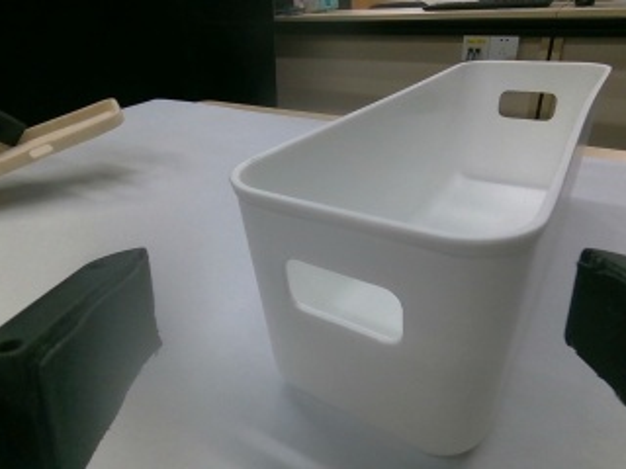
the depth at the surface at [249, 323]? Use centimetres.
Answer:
The surface at [249, 323] sits about 22.0 centimetres away.
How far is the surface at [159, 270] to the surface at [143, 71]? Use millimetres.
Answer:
It's about 1537 millimetres.
